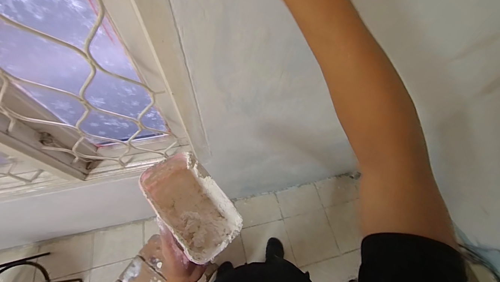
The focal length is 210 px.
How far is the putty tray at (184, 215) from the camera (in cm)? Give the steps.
Edge pixels: (155, 164), (222, 250)
Real size ≈ 20.3 cm
Size in the image = sqrt((222 - 155)^2 + (250 - 164)^2) = 109 px
Depth = focal length * real size / size in the image = 210 * 20.3 / 109 = 39.1 cm
